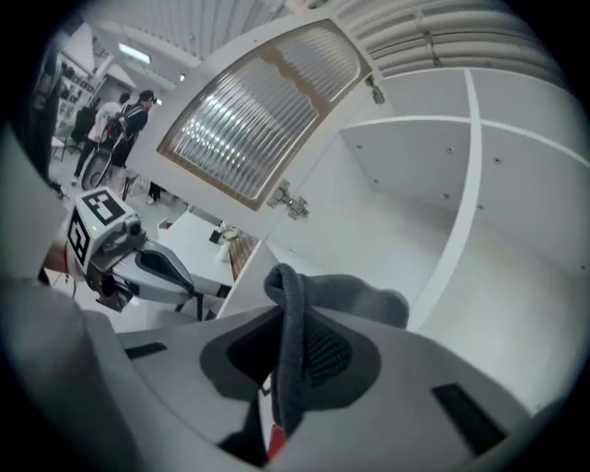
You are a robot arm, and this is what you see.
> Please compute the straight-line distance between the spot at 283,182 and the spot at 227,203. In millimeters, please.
116 millimeters
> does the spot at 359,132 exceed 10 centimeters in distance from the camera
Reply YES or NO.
YES
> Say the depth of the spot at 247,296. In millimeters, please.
343 millimeters
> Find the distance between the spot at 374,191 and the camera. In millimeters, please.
412 millimeters
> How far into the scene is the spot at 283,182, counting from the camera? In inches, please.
10.5 inches
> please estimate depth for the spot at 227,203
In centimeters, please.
23.4 centimeters
